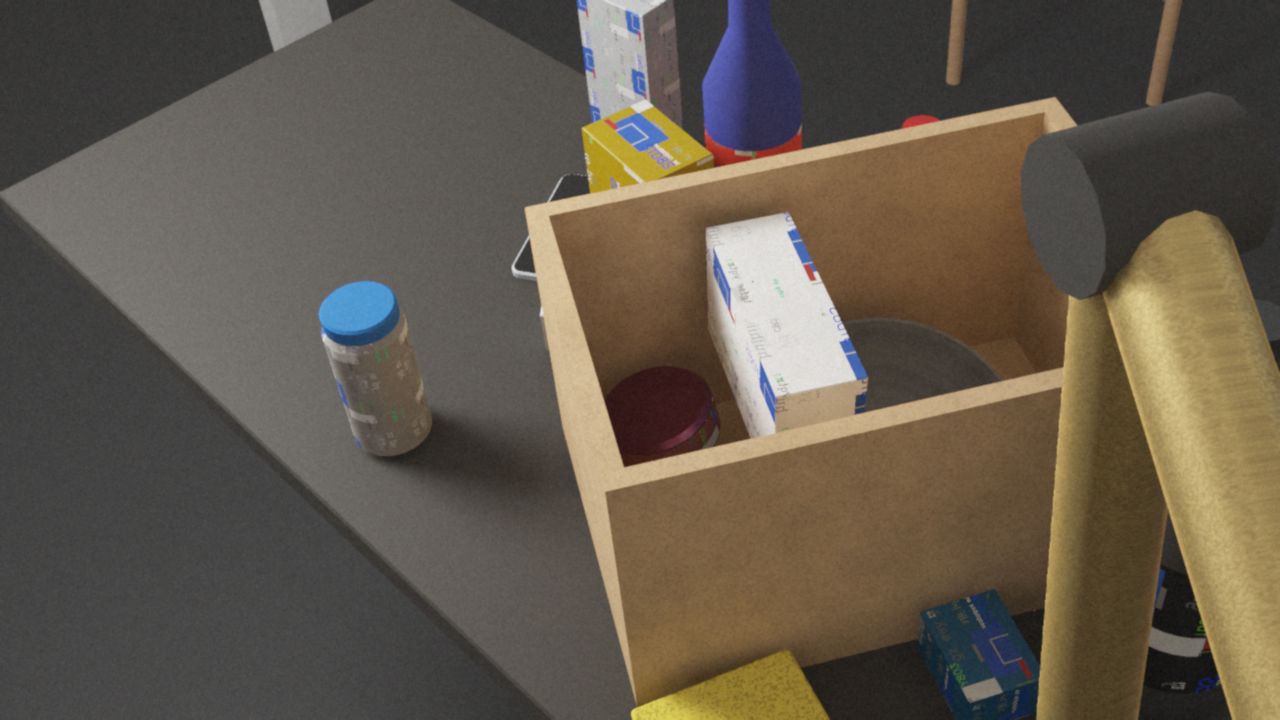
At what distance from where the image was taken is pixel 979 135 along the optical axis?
3.349 feet

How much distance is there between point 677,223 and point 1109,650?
1.544 ft

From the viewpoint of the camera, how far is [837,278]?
108.4 cm

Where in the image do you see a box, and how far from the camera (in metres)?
[980, 659], 0.922 metres

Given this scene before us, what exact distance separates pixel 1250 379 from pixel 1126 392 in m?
0.080

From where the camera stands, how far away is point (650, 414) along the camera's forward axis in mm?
1044

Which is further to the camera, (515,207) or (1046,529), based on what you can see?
(515,207)

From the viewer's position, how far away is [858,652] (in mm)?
978

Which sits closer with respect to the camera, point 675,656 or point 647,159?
point 675,656

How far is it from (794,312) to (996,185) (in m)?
0.218

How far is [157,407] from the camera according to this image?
244.0cm

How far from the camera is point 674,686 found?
3.135ft

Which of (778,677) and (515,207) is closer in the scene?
(778,677)

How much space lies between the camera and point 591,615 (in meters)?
1.018

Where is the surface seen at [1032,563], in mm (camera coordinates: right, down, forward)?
(254, 132, 953)

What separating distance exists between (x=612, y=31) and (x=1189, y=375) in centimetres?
86.7

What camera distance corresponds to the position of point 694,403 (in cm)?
104.0

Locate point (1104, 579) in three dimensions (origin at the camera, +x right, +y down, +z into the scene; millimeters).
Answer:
(193, 91, 610)
